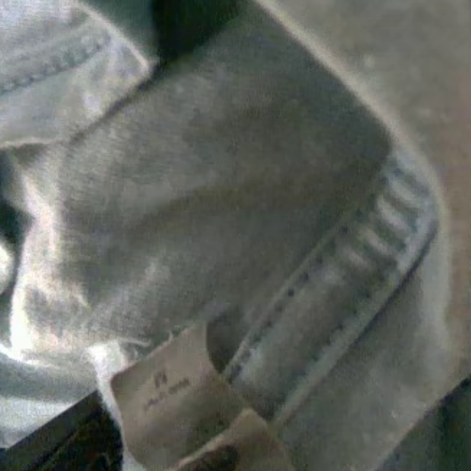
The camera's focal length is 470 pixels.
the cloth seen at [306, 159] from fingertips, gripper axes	0.4 centimetres right; 5.3 centimetres up; 0.4 centimetres back
